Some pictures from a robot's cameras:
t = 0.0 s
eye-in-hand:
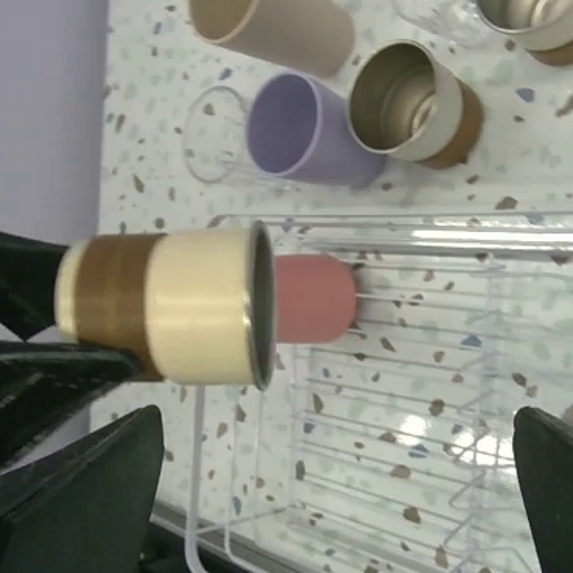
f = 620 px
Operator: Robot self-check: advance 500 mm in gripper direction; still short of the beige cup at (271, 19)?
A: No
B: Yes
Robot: A
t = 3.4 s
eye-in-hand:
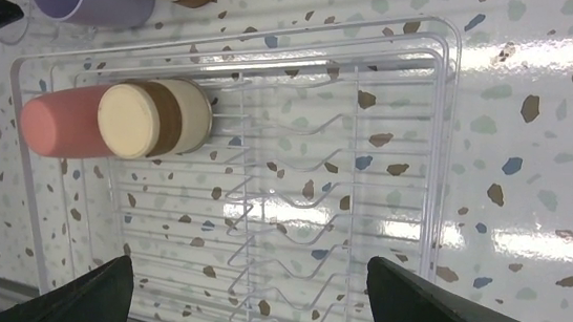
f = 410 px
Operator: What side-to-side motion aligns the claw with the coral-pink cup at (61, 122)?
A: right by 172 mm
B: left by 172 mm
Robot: B
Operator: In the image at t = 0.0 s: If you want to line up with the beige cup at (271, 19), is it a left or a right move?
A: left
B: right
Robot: A
